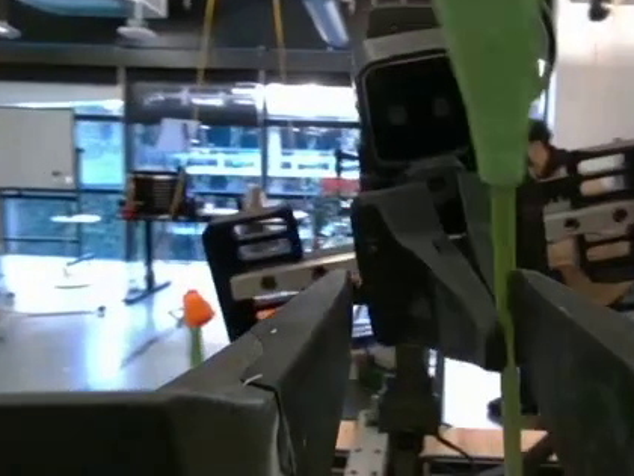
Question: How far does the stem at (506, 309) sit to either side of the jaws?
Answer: Right 1.8 cm.

